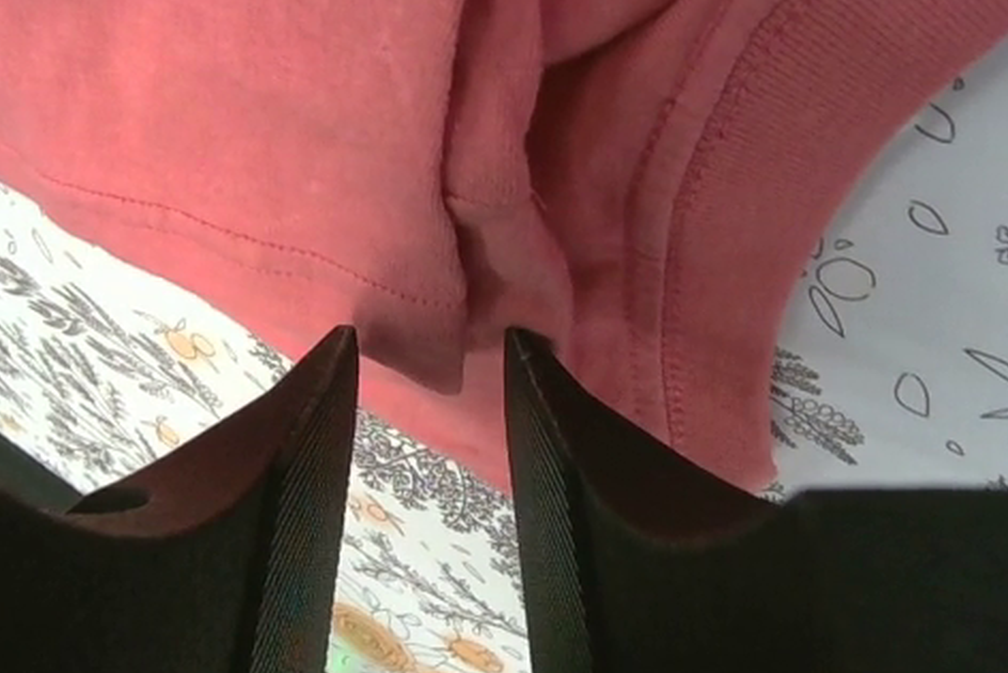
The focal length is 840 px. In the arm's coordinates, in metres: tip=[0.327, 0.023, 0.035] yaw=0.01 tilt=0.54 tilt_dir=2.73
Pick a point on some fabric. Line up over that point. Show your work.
Fabric: at (428, 33)
Spot straight below the gripper: (430, 342)
Gap right in the image ≈ 0.002 m
Gap up in the image ≈ 0.059 m
Image right, in the arm's axes = (cos(yaw), sin(yaw)) = (cos(0.01), sin(0.01)) = (1.000, 0.010)
Image up, in the arm's axes = (-sin(yaw), cos(yaw)) = (-0.010, 1.000)
Move = gap right × image right + gap up × image up = 0.002 × (1.000, 0.010) + 0.059 × (-0.010, 1.000) = (0.001, 0.059) m
Goal = tip + move = (0.327, 0.023) + (0.001, 0.059) = (0.328, 0.082) m
Length of the move = √(0.001² + 0.059²) = 0.059 m
Already lined up (within 0.02 m)? 0.059 ≥ 0.02, so no
